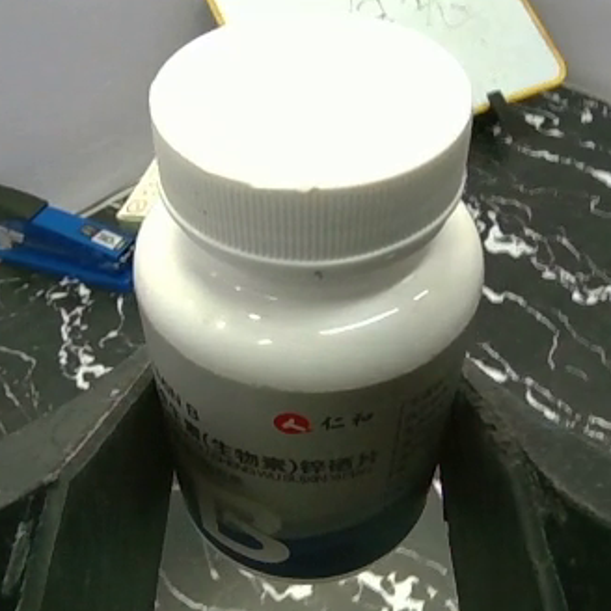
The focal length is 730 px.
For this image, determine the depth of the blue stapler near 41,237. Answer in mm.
around 573 millimetres
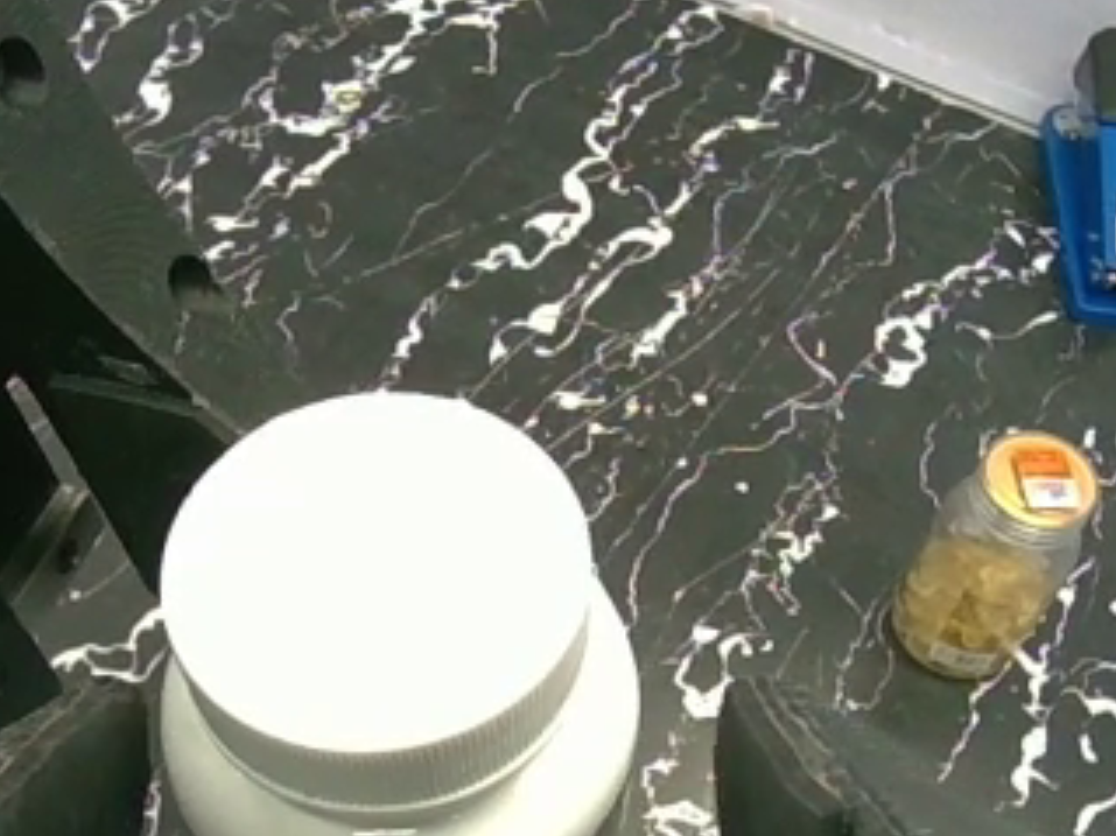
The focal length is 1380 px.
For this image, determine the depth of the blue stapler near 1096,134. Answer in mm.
around 639 millimetres
